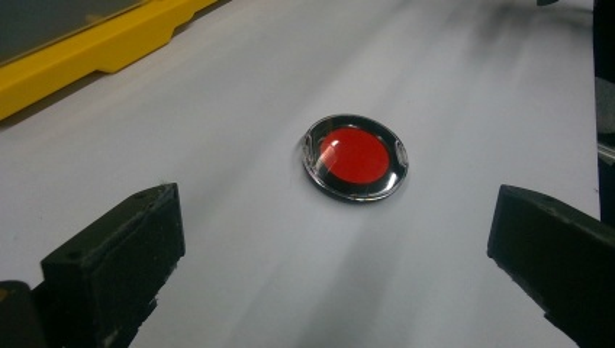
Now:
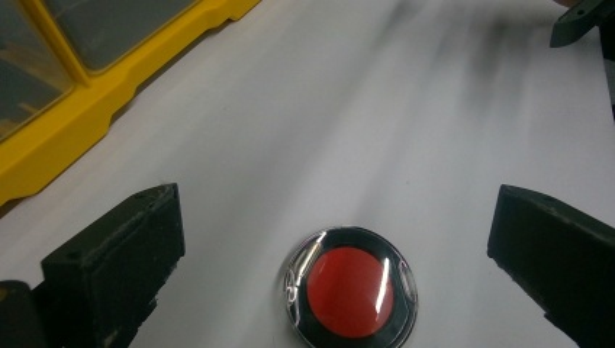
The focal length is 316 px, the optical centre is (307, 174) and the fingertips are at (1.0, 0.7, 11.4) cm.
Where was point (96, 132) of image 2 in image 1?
[161, 39]
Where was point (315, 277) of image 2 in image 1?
[328, 144]
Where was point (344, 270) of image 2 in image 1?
[352, 141]
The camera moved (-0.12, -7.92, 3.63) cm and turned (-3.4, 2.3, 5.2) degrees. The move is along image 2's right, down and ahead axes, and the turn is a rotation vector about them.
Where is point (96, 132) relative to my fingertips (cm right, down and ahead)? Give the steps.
Match in image 1: (161, 39)
Lens distortion: small
Corrected for the turn = (161, 39) rotated by (3.4, -2.3, -5.2) degrees = (128, 28)
Disparity in y = 28 − 132 = -104 px
Pixels from centre = 28 − 174 = -146 px
Depth = (focal length × move down − pixels from centre × move ahead) ÷ disparity = (316 × (-7.92) − (-146) × 3.63) ÷ (-104) = (-2502.72 − (-529.98)) ÷ (-104) = -1972.74 ÷ (-104) = 19.0 cm
Right of the camera ≈ -12.9 cm
Down from the camera ≈ -2.5 cm
Offset = (right, down, depth) − fingertips = (-12.9, -2.5, 19.0) − (1.0, 0.7, 11.4) = (-13.9, -3.2, 7.6) cm
Between the fingers? no
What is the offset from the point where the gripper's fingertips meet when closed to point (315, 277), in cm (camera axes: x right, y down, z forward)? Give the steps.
Match in image 1: (328, 144)
Lens distortion: small
Corrected for the turn = (328, 144) rotated by (3.4, -2.3, -5.2) degrees = (312, 124)
Disparity in y = 124 − 277 = -153 px
Pixels from centre = 124 − 174 = -50 px
Depth = (focal length × move down − pixels from centre × move ahead) ÷ disparity = (316 × (-7.92) − (-50) × 3.63) ÷ (-153) = (-2502.72 − (-181.5)) ÷ (-153) = -2321.22 ÷ (-153) = 15.2 cm
Right of the camera = (x − centre x) × depth ÷ focal length = (315 − 307) × 15.2 ÷ 316 = 0.4 cm
Down from the camera = (y − centre y) × depth ÷ focal length = (277 − 174) × 15.2 ÷ 316 = 5.0 cm
Offset = (right, down, depth) − fingertips = (0.4, 5.0, 15.2) − (1.0, 0.7, 11.4) = (-0.6, 4.3, 3.8) cm
Between the fingers? no
